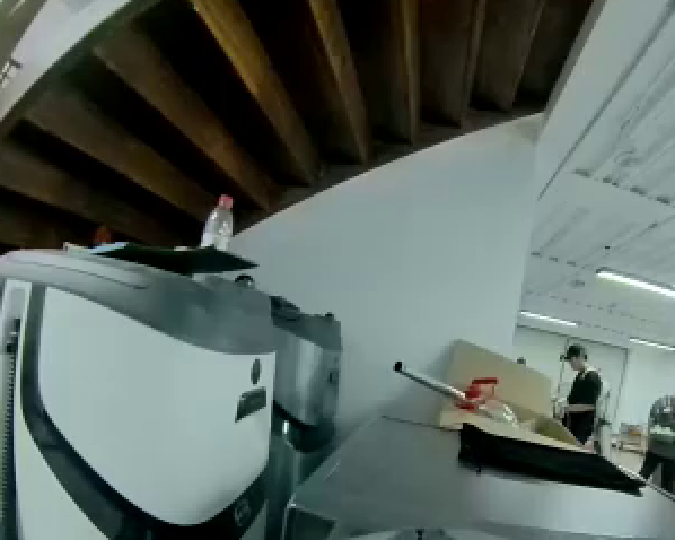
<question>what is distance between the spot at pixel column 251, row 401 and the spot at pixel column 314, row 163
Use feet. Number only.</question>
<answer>4.6</answer>
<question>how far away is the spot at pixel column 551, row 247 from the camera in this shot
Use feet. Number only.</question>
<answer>10.9</answer>
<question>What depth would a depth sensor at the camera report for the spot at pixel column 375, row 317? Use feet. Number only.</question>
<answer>5.6</answer>
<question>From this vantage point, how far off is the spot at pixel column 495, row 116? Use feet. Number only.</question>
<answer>5.7</answer>
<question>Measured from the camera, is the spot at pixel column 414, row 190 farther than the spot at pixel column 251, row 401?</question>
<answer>Yes.</answer>
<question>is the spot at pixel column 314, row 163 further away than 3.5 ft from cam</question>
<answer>Yes.</answer>
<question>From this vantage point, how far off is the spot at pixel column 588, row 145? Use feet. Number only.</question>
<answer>6.2</answer>
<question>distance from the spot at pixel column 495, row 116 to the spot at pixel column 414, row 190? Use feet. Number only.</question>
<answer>2.1</answer>
